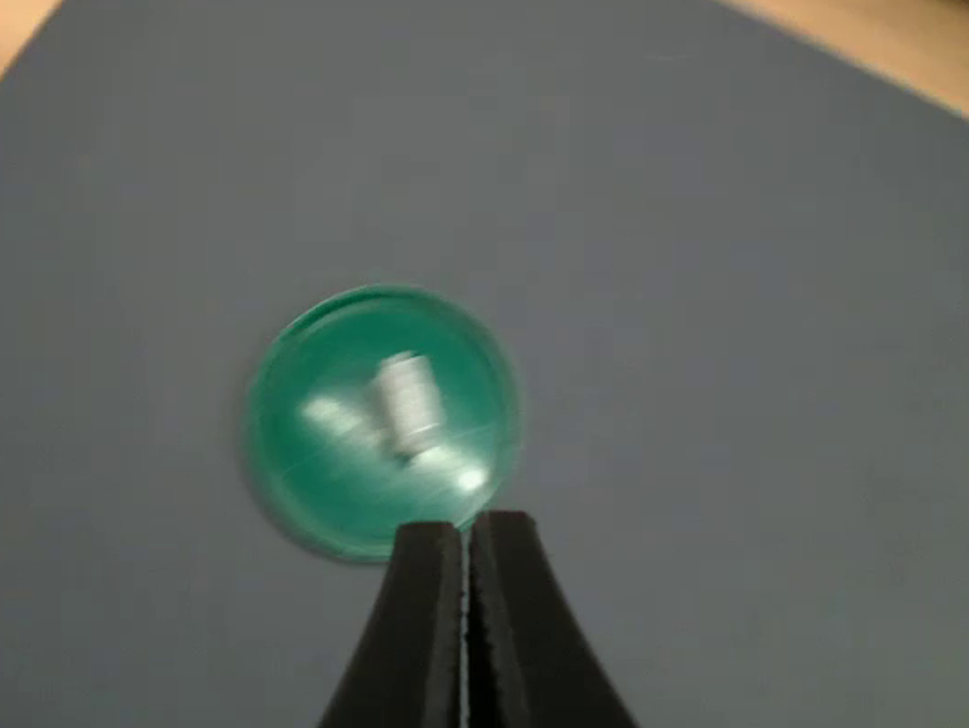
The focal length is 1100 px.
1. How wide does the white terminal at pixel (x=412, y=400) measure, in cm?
1.9 cm
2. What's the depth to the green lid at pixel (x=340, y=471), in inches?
14.0 in
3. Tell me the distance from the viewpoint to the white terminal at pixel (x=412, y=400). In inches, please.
14.4 in
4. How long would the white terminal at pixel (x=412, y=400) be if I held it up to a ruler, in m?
0.032 m
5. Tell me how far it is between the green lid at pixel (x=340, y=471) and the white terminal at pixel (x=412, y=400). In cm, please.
3.4 cm
